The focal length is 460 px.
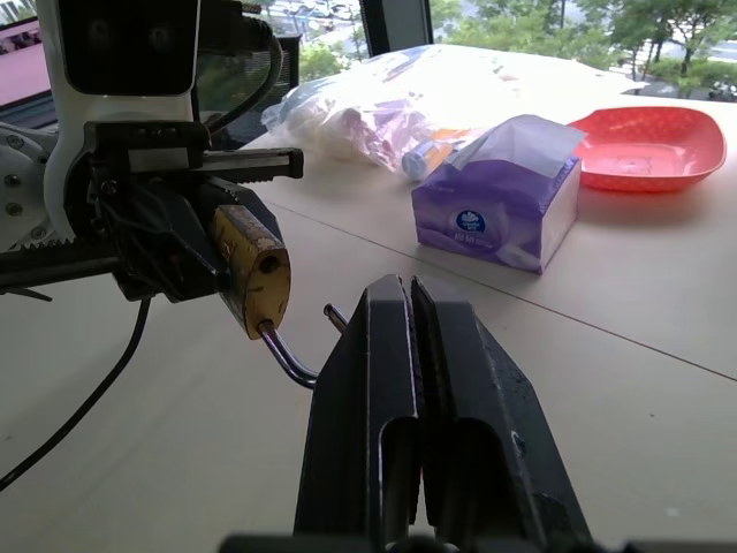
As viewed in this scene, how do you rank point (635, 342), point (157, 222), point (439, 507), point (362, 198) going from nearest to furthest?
point (439, 507) → point (157, 222) → point (635, 342) → point (362, 198)

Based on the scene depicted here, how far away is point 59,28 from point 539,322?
0.319 metres

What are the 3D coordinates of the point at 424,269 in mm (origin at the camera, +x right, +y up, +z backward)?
(55, 7, -410)

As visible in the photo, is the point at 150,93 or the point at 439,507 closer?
the point at 439,507

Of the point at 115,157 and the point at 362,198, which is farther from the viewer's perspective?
the point at 362,198

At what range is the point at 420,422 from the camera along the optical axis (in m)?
0.062

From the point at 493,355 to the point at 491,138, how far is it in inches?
13.84

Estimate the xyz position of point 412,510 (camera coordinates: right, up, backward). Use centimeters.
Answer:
(0.7, -3.4, -6.5)

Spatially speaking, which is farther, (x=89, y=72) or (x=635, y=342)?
(x=635, y=342)

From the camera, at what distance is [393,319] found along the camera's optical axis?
0.077 metres

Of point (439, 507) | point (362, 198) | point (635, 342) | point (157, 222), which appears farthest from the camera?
point (362, 198)

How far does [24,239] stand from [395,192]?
393 mm

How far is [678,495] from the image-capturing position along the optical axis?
228 mm

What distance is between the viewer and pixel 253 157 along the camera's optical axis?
188 millimetres

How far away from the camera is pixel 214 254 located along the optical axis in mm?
122

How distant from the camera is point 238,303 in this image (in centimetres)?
11.6

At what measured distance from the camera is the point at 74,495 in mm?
306

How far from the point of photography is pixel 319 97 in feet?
2.116

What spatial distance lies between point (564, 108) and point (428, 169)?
0.171 metres

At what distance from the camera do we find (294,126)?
0.644 metres

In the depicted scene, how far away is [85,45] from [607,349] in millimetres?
324

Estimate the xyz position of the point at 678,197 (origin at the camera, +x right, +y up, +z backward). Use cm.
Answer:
(28.8, 7.2, -41.0)

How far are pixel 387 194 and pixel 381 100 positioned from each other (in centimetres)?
14.4
